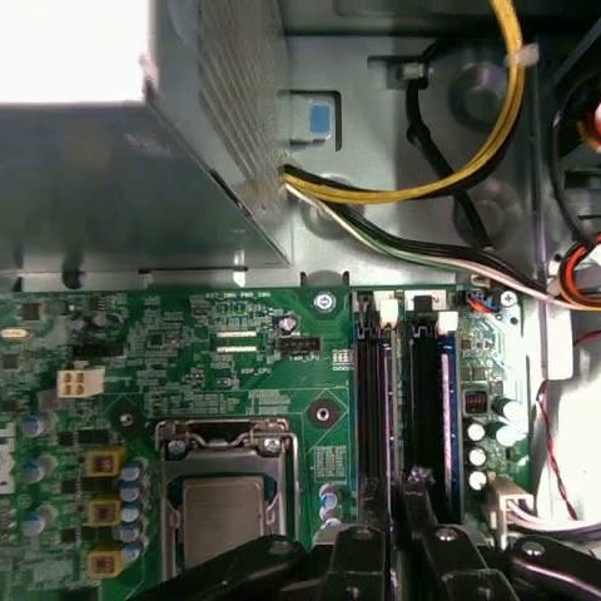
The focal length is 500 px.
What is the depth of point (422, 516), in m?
0.11
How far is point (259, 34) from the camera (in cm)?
13.1
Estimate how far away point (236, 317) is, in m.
0.19
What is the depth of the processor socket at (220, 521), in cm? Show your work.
True size ≈ 3.0 cm
Opposite edges: (183, 524), (264, 519)
Size in the image = √((264 - 183)² + (524 - 519)²) = 81 px
Depth = focal length · true size / size in the image = 500 · 3.0 / 81 = 18.5 cm
